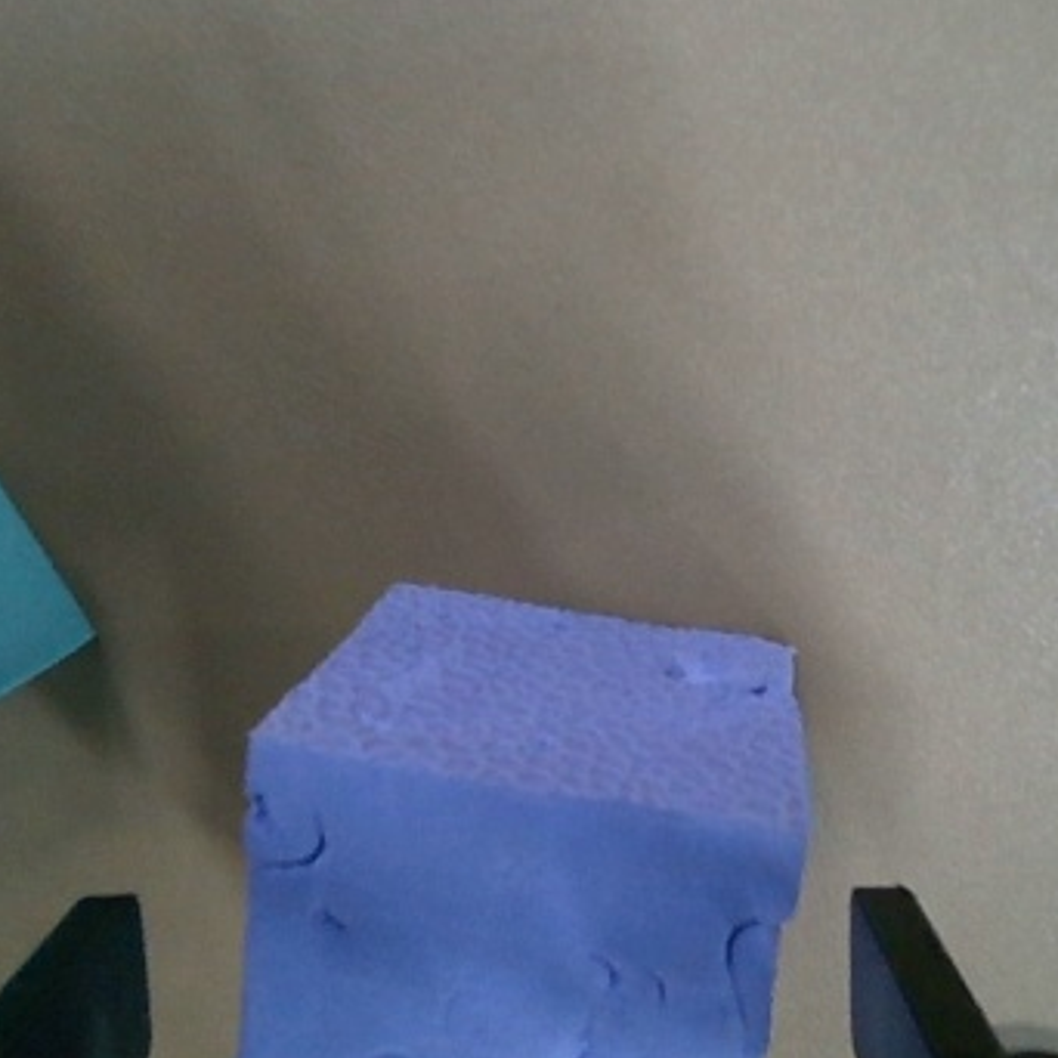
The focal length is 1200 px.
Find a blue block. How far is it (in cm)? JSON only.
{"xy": [527, 818], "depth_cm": 12.4}
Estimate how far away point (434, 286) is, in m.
0.174
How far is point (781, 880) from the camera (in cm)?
12.2
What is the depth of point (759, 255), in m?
0.168
